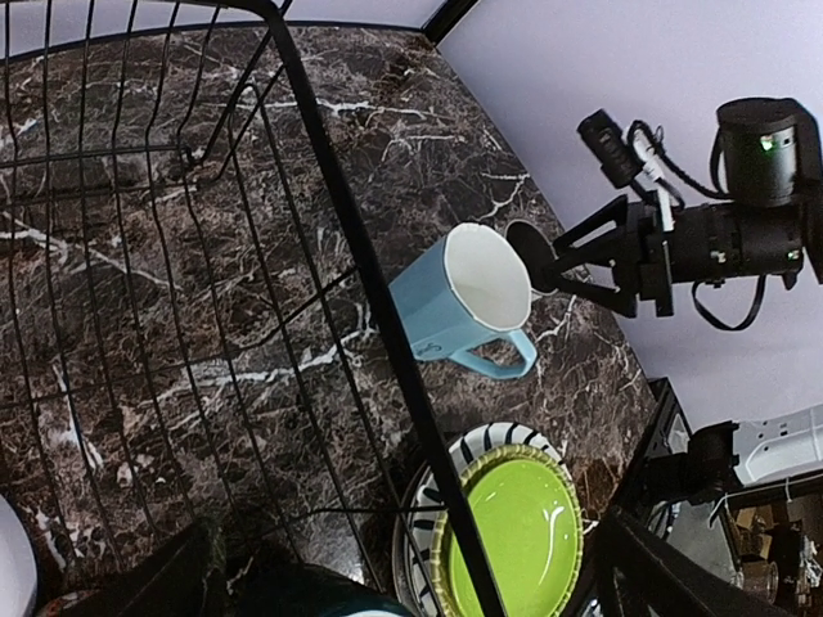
Considering the light blue mug at (455, 318) and the lime-green plate at (521, 495), the object farther from the gripper's fingertips is the lime-green plate.
The lime-green plate at (521, 495) is offset from the black-and-white striped plate at (472, 444), in the camera's directions, by 4.0 cm to the right, 4.3 cm down and 1.5 cm back.
